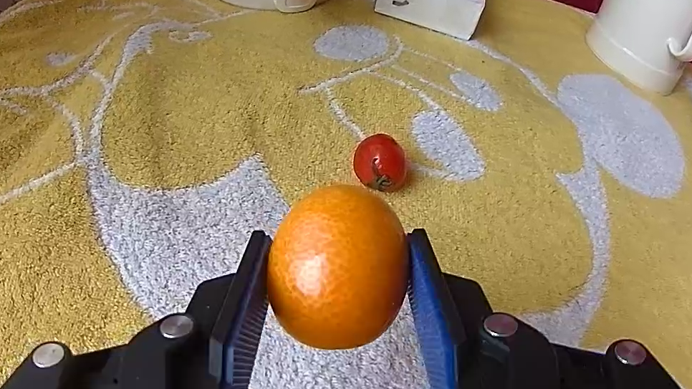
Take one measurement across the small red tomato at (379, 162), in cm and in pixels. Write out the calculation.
Physical size ≈ 2.9 cm
Endpoints: (352, 162), (407, 162)
Size in pixels = 407 − 352 = 55 px
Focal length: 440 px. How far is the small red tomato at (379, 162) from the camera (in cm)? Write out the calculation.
Depth = focal length × physical size ÷ size in pixels = 440 × 2.9 ÷ 55 = 23.2 cm
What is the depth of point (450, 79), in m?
0.311
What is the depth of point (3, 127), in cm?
21.3
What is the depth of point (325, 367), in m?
0.156
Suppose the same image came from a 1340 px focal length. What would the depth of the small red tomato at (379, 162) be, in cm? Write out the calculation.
Depth = focal length × physical size ÷ size in pixels = 1340 × 2.9 ÷ 55 = 70.7 cm
